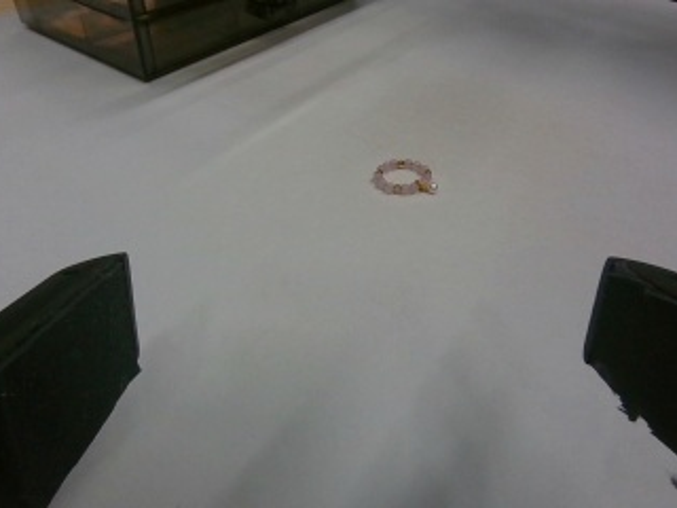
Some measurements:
how much further back is pixel (121, 70) compared to pixel (159, 288) 11.5cm
Quick sanity check: pixel (447, 30) more than 20cm out from the camera? True or false? true
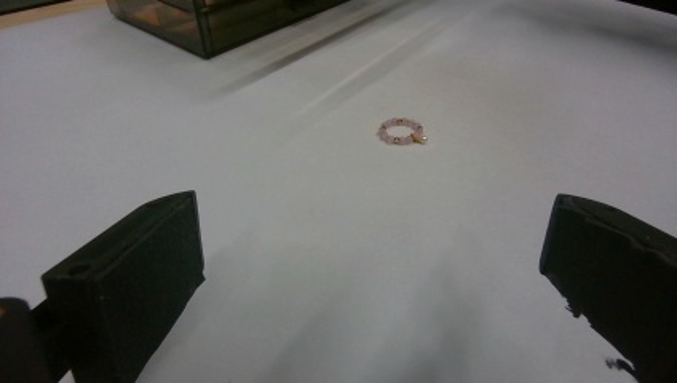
how much further back is pixel (251, 64) compared to pixel (39, 128) 7.0cm
Quick sanity check: pixel (224, 40) more than 50cm out from the camera? True or false? false
